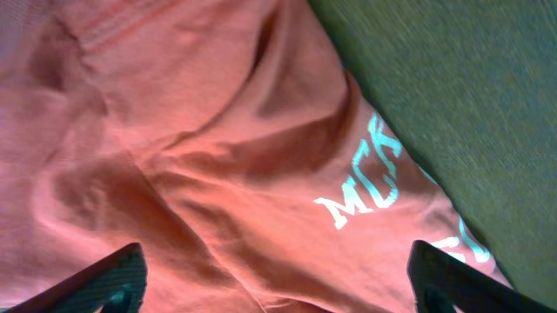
camera range to the cloth @ (218, 149): 0.157 meters
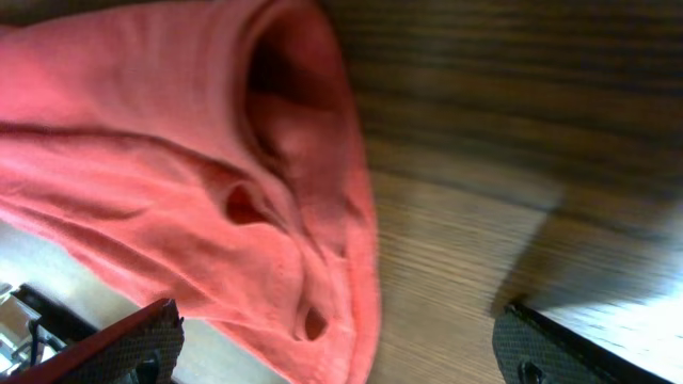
camera range to the bunched hem @ (288, 213): 0.104 meters
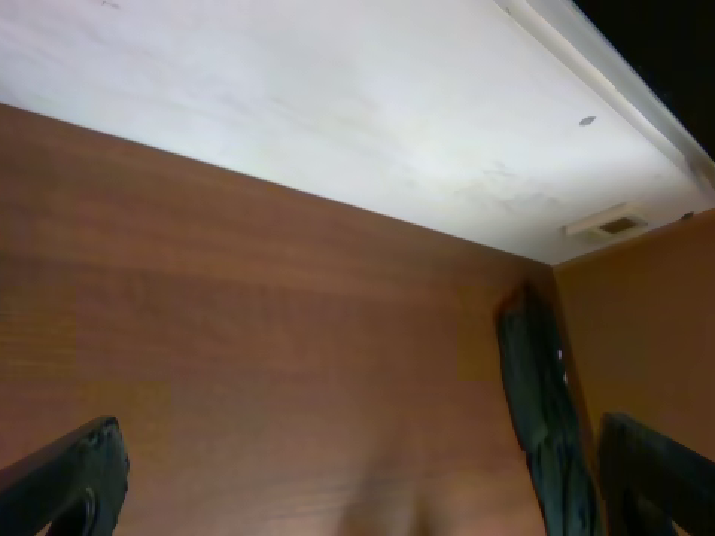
camera range to point (620, 46): 0.512 meters
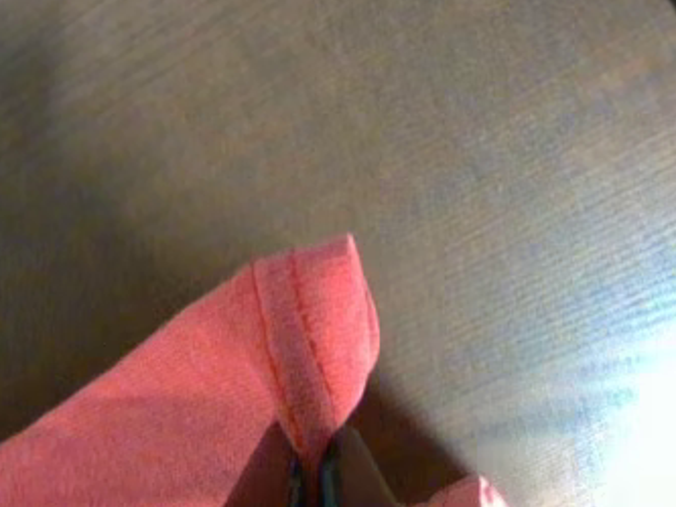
camera range to point (78, 49): 0.224 meters
